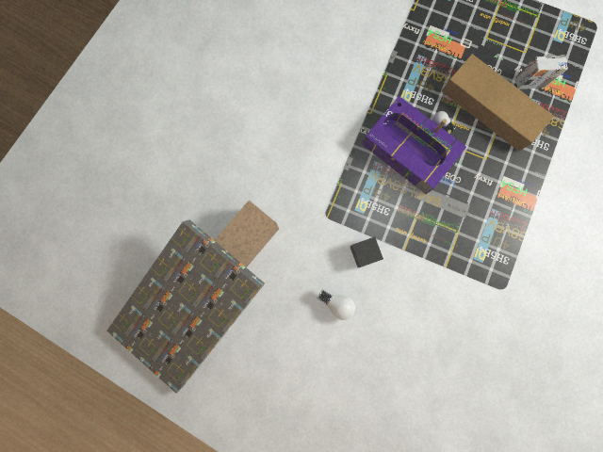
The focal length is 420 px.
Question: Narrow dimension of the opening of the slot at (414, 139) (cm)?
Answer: 3.6

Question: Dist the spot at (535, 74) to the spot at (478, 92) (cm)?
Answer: 8.3

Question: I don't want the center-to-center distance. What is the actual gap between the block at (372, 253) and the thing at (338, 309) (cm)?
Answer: 4.3

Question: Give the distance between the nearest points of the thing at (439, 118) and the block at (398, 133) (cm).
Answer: 1.4

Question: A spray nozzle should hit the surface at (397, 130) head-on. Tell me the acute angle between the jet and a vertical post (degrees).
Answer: 0

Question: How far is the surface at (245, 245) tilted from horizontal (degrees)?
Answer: 0

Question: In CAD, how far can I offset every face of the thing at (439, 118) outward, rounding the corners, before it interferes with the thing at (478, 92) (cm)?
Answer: 2.9

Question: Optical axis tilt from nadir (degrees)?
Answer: 8

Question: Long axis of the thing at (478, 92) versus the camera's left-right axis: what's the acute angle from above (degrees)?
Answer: 41

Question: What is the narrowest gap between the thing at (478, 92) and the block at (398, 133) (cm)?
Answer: 6.3

